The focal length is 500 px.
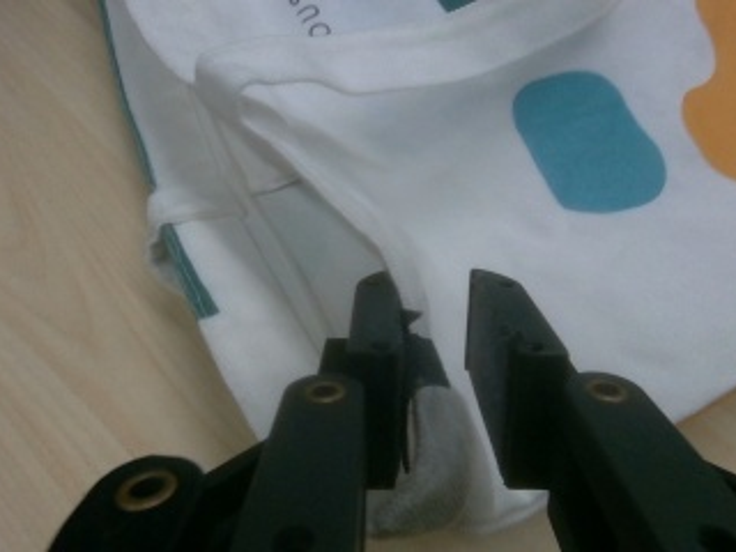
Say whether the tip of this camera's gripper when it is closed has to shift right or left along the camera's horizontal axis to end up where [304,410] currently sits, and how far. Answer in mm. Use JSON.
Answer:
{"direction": "left", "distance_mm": 21}

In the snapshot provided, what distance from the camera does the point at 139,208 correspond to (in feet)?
0.64

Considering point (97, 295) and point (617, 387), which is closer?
point (617, 387)

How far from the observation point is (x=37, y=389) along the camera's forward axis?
15.4 centimetres

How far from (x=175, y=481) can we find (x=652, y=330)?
16.2 cm

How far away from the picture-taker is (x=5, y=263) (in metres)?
0.17

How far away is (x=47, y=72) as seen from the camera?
230mm

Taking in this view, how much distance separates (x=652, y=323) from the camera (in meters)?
0.17

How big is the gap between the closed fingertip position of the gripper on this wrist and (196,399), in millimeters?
87

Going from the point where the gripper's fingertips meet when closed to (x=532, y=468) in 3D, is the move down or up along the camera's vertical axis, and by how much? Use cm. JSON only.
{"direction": "down", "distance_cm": 2.3}

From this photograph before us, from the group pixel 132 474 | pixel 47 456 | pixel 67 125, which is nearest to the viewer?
pixel 132 474

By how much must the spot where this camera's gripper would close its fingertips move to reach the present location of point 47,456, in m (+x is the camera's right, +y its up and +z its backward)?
(-0.104, -0.045, -0.033)

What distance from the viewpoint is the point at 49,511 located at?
5.43 inches

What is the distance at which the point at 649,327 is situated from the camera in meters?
0.17

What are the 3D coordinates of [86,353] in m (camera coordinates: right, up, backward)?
(-0.089, -0.024, -0.161)

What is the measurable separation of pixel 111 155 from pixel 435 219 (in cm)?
13.6

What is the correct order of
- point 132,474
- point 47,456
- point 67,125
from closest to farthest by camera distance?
point 132,474 < point 47,456 < point 67,125

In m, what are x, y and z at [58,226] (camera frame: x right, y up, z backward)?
(-0.113, 0.018, -0.186)

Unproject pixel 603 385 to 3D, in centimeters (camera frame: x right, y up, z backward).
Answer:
(3.3, -1.6, -6.9)

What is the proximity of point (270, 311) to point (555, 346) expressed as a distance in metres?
0.09

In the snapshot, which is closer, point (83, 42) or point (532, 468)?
point (532, 468)

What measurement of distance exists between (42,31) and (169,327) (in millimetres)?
179

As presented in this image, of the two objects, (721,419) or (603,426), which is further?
(721,419)

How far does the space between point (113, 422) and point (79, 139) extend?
124 mm

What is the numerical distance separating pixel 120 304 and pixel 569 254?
6.18 inches

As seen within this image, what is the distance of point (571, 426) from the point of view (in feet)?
0.21

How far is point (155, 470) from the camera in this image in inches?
2.36
